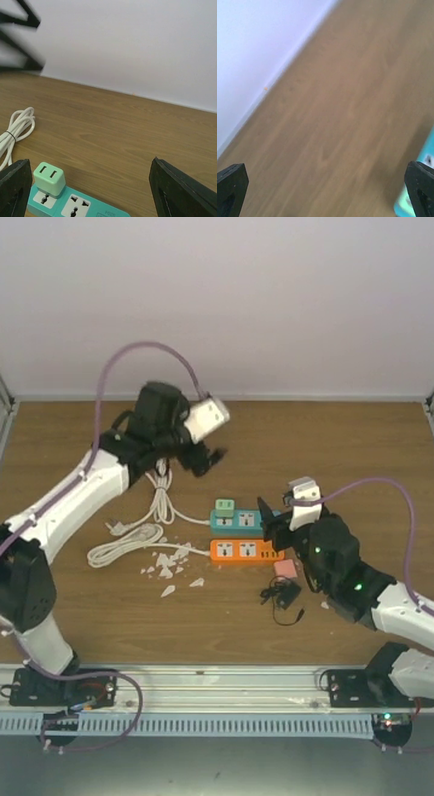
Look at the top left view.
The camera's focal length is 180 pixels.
**What's the grasp width for the green plug at pixel [48, 176]? Use millimeters. No need to be exact. Leave out the unit.**
51

